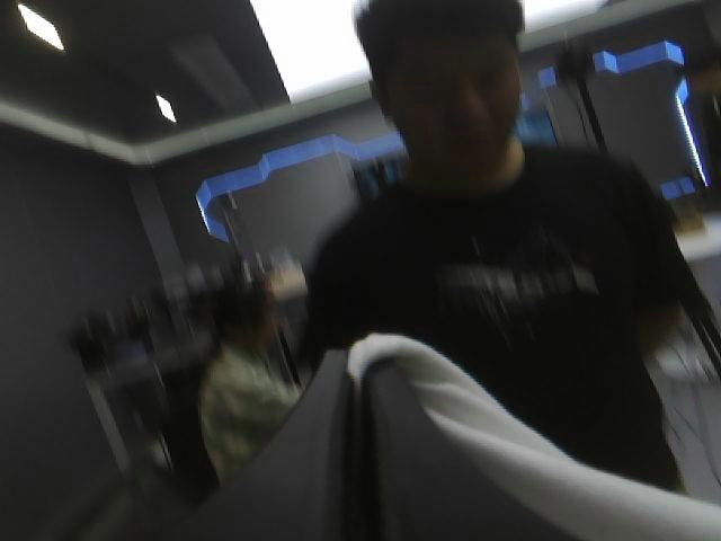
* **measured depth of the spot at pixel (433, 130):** 588 millimetres
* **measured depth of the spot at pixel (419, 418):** 87 millimetres
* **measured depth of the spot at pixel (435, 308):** 608 millimetres
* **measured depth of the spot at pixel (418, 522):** 61 millimetres
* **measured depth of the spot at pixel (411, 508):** 64 millimetres
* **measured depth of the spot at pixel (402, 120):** 604 millimetres
